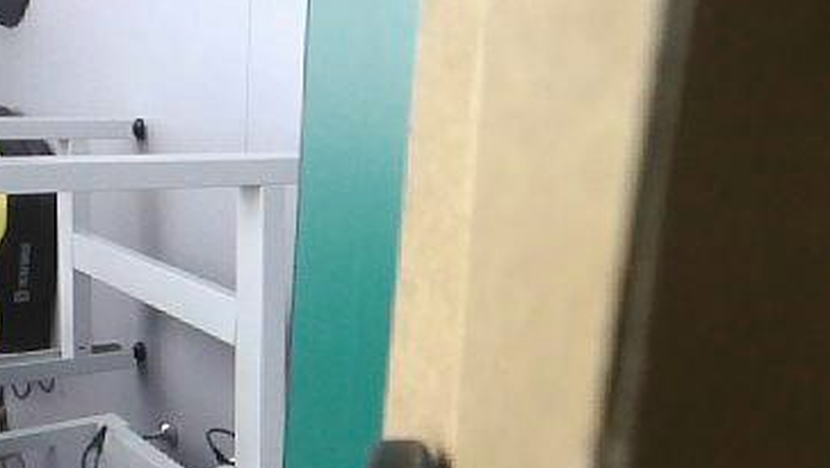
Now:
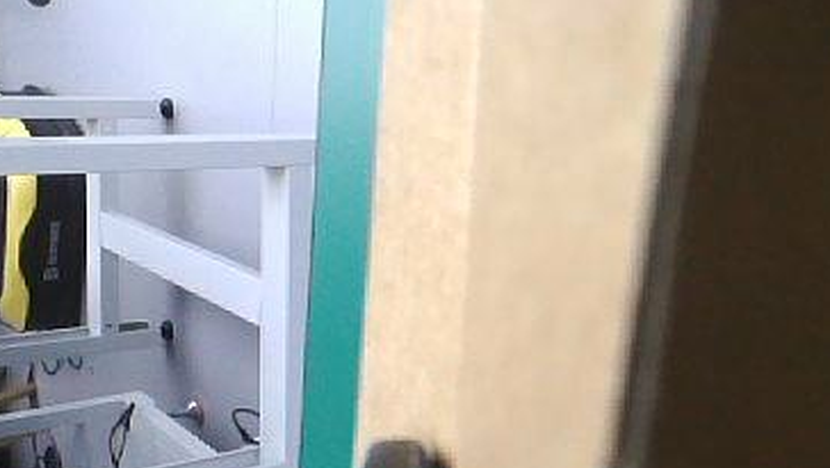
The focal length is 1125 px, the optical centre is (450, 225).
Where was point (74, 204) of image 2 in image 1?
[45, 224]
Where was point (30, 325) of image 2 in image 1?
[0, 347]
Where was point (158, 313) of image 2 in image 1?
[131, 335]
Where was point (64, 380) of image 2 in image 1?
[35, 403]
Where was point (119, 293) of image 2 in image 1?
[91, 314]
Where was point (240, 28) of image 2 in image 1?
[213, 47]
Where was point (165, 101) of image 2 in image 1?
[137, 121]
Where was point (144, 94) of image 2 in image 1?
[117, 114]
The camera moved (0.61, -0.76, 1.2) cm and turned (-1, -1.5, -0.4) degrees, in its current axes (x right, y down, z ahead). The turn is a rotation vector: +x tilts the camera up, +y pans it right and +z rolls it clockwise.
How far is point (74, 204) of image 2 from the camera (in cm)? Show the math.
Same point in image 1: (45, 224)
Lens distortion: small
Corrected for the turn = (45, 224) rotated by (1, 1.5, 0.4) degrees = (78, 202)
Disparity in x = 78 - 74 = 4 px, too small to triangulate
Depth: about 380.1 cm
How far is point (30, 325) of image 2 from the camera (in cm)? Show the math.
Same point in image 1: (0, 347)
Lens distortion: small
Corrected for the turn = (0, 347) rotated by (1, 1.5, 0.4) degrees = (34, 323)
Disparity in x = 34 - 30 = 4 px, too small to triangulate
Depth: about 386.8 cm
